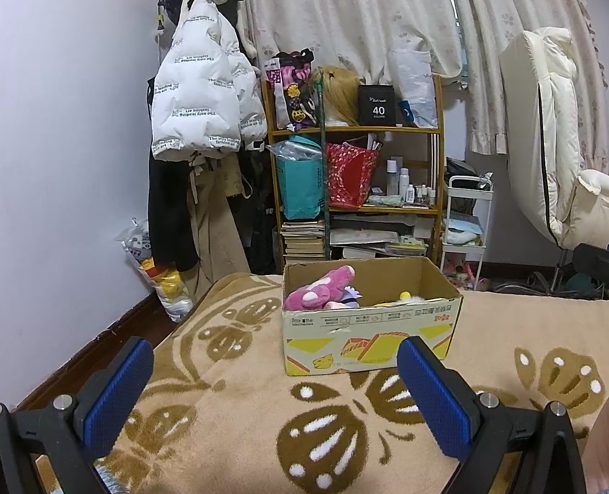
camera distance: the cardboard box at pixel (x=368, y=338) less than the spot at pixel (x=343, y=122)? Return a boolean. true
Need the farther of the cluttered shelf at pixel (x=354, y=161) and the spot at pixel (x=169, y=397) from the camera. cluttered shelf at pixel (x=354, y=161)
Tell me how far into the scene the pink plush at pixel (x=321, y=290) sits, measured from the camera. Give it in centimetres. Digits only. 38
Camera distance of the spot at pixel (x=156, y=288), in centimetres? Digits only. 114
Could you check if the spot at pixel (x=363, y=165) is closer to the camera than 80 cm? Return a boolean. false
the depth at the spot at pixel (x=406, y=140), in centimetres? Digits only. 125
